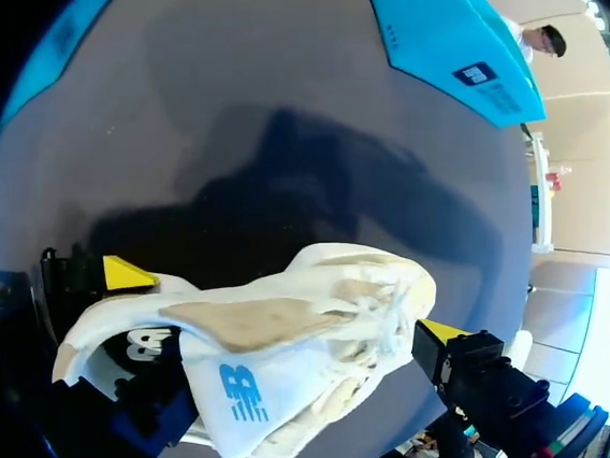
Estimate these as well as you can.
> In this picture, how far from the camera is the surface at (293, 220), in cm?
roughly 18.4 cm
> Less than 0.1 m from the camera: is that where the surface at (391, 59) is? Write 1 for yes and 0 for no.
0
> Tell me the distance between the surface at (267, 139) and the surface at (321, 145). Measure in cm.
roughly 4.8 cm
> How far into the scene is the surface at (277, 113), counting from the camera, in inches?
roughly 6.9 in
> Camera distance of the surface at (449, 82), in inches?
roughly 8.9 in
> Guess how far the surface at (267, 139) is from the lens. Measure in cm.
roughly 17.3 cm
